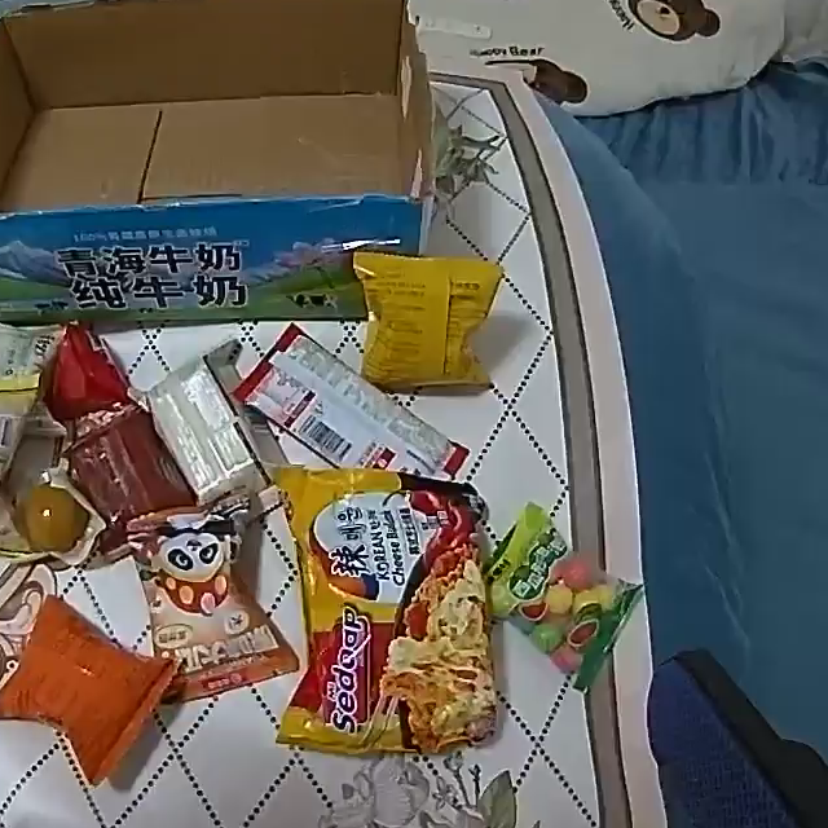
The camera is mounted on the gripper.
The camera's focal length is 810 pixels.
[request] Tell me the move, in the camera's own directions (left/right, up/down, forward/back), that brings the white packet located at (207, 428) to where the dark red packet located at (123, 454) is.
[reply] left: 0.056 m, down: 0.016 m, forward: 0.013 m
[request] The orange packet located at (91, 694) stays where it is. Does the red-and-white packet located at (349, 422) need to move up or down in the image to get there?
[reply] down
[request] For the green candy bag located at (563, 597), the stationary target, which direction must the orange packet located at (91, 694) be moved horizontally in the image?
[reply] right
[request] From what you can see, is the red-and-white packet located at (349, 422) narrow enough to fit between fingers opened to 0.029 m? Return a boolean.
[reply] false
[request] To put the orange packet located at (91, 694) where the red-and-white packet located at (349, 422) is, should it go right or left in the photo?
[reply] right
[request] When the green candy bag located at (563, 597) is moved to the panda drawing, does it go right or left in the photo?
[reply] left
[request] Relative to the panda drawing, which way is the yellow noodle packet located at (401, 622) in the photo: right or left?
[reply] right
